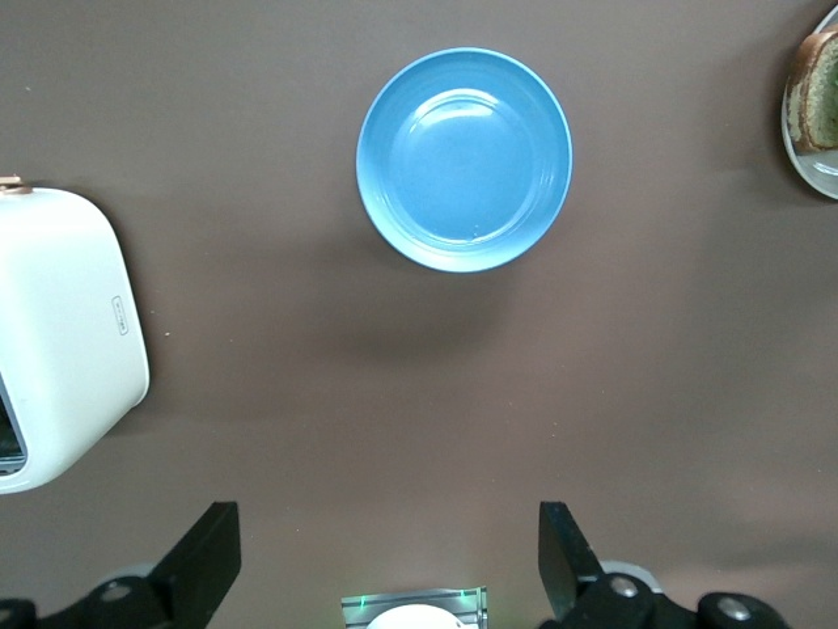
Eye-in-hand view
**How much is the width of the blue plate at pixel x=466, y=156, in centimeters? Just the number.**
19.7

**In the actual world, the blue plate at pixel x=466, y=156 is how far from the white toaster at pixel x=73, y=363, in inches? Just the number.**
15.1

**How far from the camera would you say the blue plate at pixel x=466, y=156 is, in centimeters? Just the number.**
48.0

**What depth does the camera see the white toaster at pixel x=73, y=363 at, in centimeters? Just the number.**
41.0

